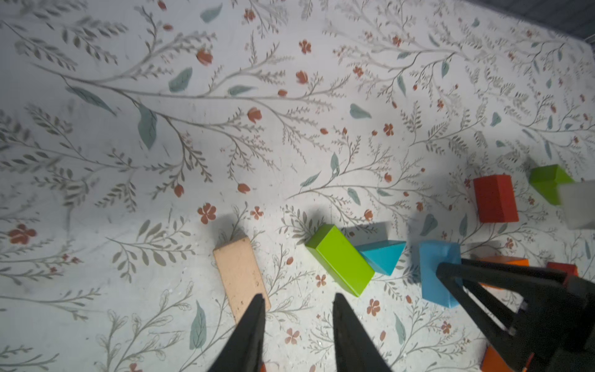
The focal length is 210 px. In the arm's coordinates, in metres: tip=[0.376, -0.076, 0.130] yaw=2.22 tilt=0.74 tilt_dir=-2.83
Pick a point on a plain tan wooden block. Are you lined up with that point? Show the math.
Plain tan wooden block: at (240, 273)
Where the gripper would land if lowered vertically: (264, 268)
Gap right in the image: about -0.023 m
Gap up in the image: about 0.001 m
Image right, in the arm's axes = (cos(yaw), sin(yaw)) = (cos(2.22), sin(2.22)) = (-0.605, 0.797)
Image up, in the arm's axes = (-sin(yaw), cos(yaw)) = (-0.797, -0.605)
Move = gap right * image right + gap up * image up = -0.023 * (-0.605, 0.797) + 0.001 * (-0.797, -0.605) = (0.013, -0.019) m
New position = tip + move = (0.376, -0.076) + (0.013, -0.019) = (0.389, -0.095) m
Distance to move = sqrt(0.013^2 + (-0.019)^2) = 0.023 m
Lined up (within 0.02 m)? 0.023 >= 0.02, so no
